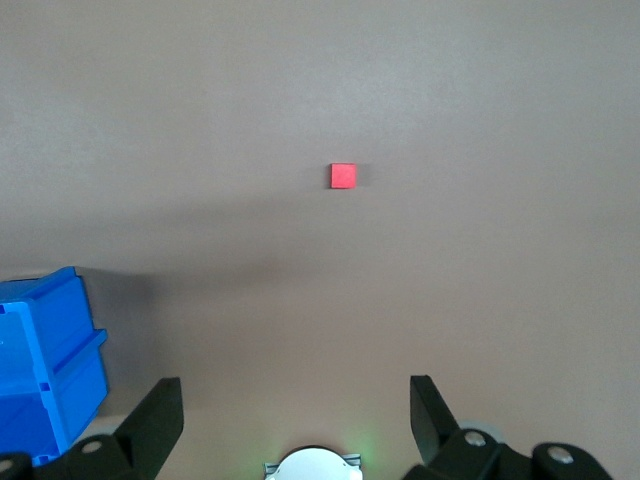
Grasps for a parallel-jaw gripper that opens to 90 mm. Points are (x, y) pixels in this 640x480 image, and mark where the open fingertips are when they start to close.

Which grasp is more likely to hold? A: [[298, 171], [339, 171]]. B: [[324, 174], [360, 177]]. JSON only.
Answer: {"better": "B", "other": "finger_hits_object"}

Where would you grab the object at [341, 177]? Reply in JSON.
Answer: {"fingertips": [[325, 174], [359, 175]]}

